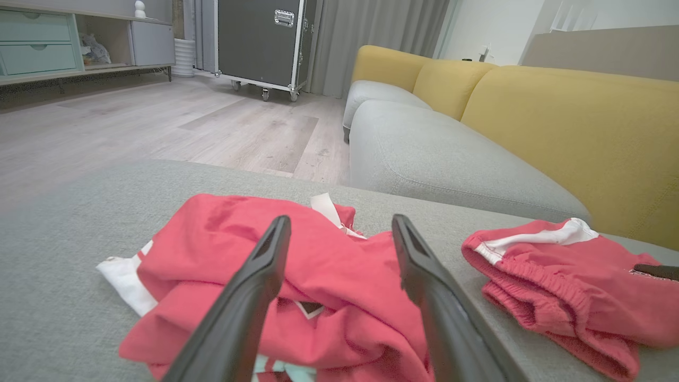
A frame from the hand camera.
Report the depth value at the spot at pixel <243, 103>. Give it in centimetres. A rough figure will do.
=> 214 centimetres
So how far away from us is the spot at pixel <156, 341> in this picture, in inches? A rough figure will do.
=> 5 inches
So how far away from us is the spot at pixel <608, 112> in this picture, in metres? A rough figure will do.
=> 0.67 metres
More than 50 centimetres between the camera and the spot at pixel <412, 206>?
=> no
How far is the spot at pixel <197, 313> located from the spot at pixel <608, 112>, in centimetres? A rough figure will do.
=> 102 centimetres
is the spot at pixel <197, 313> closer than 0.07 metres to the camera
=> no
